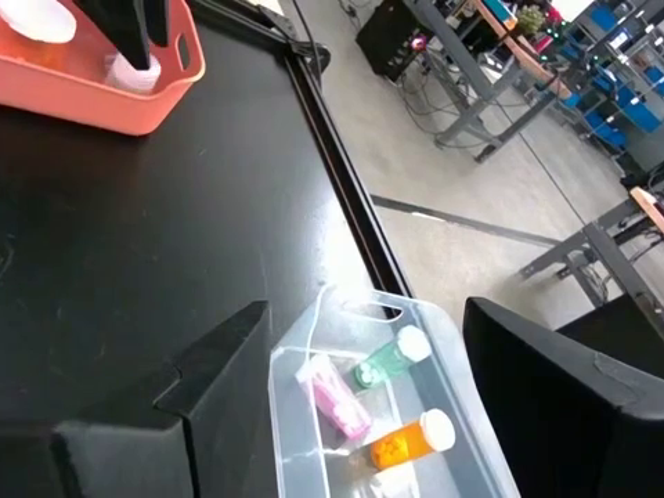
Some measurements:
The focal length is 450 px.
Q: would 0.37 metres of forward travel leave the gripper short of the white cap at (437,426)
A: no
Q: tool tip to the small bottle at (410,350), distance please
A: 0.243 metres
Q: Relative to the gripper's current aim, how far over and up or down is the white cap at (437,426)?
A: right: 0.060 metres, down: 0.171 metres
